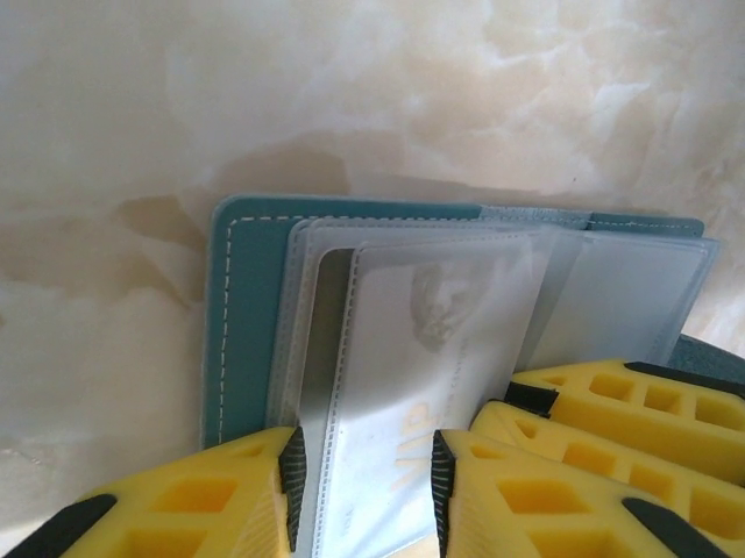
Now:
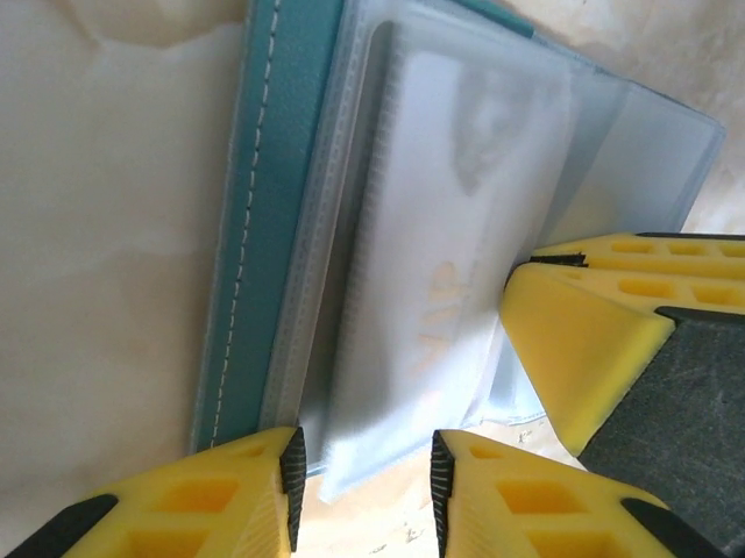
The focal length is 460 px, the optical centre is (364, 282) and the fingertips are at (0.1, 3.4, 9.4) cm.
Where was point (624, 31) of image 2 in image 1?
[615, 191]
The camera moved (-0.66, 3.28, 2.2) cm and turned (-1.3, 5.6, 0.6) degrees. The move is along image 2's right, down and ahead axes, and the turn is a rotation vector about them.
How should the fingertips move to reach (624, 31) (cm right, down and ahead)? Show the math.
In image 1: (615, 191)
Lens distortion: small
Without the rotation = (615, 191) rotated by (1.3, -5.6, -0.6) degrees = (559, 182)
Parallax in y = 182 - 31 = 151 px
Pixels from centre = 182 - 282 = -100 px
Depth = (focal length · move down - pixels from centre · move ahead) / parallax = (460 · 3.28 - (-100) · 2.2) / 151 = (1508.8 - (-220)) / 151 = 1728.8 / 151 = 11.4 cm
Right of the camera ≈ 6.5 cm
Down from the camera ≈ -6.3 cm
Offset = (right, down, depth) - fingertips = (6.5, -6.3, 11.4) - (0.1, 3.4, 9.4) = (6.4, -9.7, 2.0) cm
Would closing now pinch that exact spot? no
